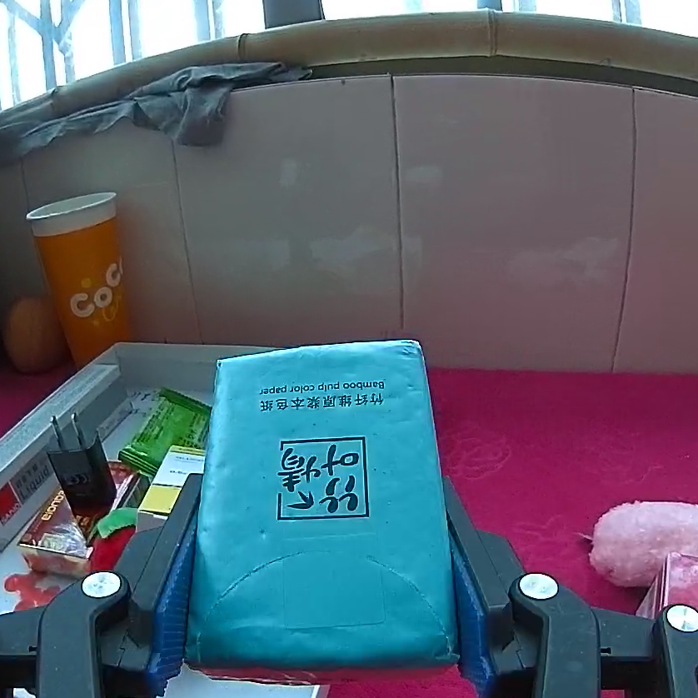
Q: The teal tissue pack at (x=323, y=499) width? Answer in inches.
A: 2 inches
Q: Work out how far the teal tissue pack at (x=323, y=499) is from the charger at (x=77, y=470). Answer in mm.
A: 218 millimetres
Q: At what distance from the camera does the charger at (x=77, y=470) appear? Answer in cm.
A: 26 centimetres
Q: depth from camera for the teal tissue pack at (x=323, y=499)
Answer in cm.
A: 9 centimetres
